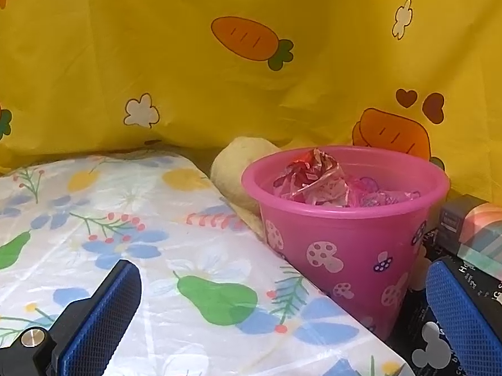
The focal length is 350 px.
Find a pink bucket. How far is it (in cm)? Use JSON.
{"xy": [357, 254], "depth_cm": 32.4}
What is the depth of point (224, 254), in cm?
37.0
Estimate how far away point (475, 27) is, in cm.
40.8
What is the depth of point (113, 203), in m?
0.451
